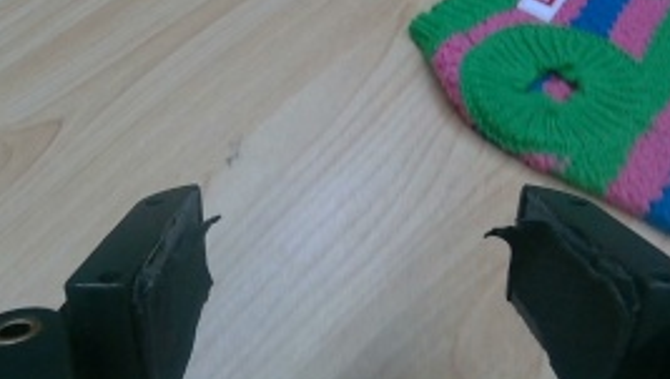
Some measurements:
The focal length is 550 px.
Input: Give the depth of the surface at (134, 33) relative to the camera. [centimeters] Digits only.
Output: 23.1
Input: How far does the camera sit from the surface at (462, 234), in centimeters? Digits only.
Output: 17.2
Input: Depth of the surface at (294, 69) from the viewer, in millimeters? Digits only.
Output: 216
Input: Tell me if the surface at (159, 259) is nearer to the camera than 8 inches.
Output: Yes.
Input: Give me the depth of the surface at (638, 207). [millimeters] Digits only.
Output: 170
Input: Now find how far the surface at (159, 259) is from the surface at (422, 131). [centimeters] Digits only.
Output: 13.4
